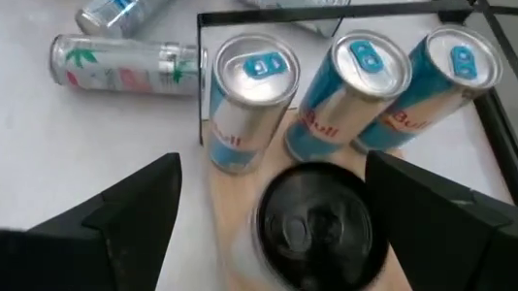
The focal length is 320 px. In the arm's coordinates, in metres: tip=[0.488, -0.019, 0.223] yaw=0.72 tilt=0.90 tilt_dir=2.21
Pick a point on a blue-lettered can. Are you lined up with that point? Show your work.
Blue-lettered can: at (112, 16)
Spot straight below the gripper: (231, 250)
Gap right in the image ≈ -0.141 m
Gap up in the image ≈ 0.237 m
Image right, in the arm's axes = (cos(yaw), sin(yaw)) = (cos(0.72), sin(0.72)) = (0.752, 0.659)
Image up, in the arm's axes = (-sin(yaw), cos(yaw)) = (-0.659, 0.752)
Move = gap right × image right + gap up × image up = -0.141 × (0.752, 0.659) + 0.237 × (-0.659, 0.752) = (-0.262, 0.085) m
Goal = tip + move = (0.488, -0.019) + (-0.262, 0.085) = (0.226, 0.066) m
Distance to move = √((-0.262)² + 0.085²) = 0.275 m
Lined up (within 0.02 m)? 0.275 ≥ 0.02, so no
